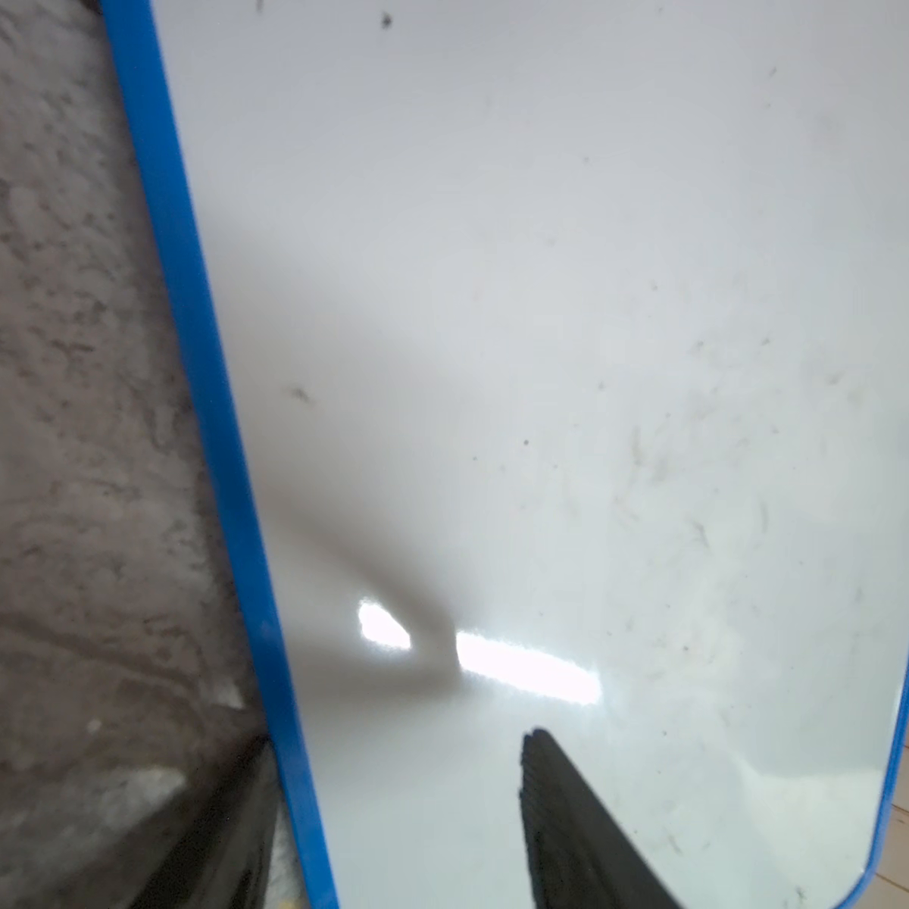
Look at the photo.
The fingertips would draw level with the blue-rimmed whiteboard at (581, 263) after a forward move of 0.046 metres.
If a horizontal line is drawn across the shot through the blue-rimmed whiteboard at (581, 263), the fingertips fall below it.
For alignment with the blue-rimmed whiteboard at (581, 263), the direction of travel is right.
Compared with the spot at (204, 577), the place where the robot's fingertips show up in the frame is lower.
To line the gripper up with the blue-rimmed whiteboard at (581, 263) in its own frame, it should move 0.036 metres to the right and 0.076 metres up.
